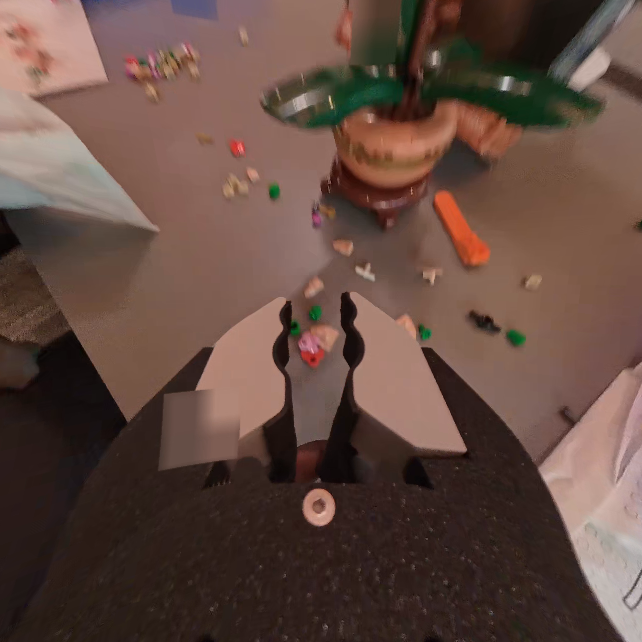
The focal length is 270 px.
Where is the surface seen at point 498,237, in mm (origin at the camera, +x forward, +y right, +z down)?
(225, 148, -70)

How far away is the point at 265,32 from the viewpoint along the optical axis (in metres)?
0.322

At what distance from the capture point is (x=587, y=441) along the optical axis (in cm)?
16.5

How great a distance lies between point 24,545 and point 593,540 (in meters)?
0.364

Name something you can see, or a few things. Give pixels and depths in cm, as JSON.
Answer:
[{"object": "pot", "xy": [392, 145], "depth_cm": 16.3}]

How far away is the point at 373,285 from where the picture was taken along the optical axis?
0.681 feet

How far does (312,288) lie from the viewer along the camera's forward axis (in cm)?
20.1

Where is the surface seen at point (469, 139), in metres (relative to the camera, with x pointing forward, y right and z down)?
(0.215, 0.119, -0.145)

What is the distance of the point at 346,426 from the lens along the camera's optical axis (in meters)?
0.166

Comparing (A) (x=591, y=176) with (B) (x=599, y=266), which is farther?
(A) (x=591, y=176)

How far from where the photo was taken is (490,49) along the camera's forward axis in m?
0.189

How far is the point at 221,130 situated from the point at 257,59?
0.394 feet

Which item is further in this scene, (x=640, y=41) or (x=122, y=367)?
(x=640, y=41)

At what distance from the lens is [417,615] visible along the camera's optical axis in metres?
0.038

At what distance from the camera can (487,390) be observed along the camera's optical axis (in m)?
0.181

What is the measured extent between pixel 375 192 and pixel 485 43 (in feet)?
0.407

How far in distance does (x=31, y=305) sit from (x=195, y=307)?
1.212 m
